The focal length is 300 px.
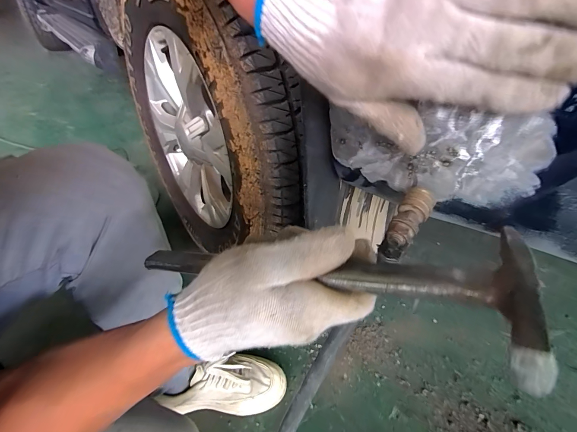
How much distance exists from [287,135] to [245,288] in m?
0.288

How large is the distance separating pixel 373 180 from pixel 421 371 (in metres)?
0.538

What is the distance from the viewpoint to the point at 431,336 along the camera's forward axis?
696 mm

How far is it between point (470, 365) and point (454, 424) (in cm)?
14.0

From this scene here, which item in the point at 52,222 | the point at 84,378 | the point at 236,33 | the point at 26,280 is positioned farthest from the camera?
the point at 236,33

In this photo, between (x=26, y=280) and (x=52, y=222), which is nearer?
(x=52, y=222)

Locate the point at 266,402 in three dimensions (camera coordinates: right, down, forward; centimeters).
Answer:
(-4.0, 34.2, 54.8)

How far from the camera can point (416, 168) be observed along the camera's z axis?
24.3 cm

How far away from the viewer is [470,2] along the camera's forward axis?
0.497 feet

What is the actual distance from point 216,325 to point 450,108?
213 millimetres

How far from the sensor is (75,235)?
0.986 feet

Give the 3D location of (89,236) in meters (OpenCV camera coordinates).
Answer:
(-0.201, 0.021, 0.304)

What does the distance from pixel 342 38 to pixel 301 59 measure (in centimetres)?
3.2

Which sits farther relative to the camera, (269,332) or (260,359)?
(260,359)

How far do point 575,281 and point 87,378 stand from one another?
3.761 ft

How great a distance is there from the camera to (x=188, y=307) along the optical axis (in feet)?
0.643

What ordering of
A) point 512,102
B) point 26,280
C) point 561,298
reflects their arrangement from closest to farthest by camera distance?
1. point 512,102
2. point 26,280
3. point 561,298

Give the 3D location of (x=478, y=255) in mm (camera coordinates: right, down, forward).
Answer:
(578, 119, 913)

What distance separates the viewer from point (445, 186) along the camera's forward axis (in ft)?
0.794

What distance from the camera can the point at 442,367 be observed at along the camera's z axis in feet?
2.093

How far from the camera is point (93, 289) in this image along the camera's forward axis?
1.131ft

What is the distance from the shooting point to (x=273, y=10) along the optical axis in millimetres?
177

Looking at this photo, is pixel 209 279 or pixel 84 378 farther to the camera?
pixel 84 378
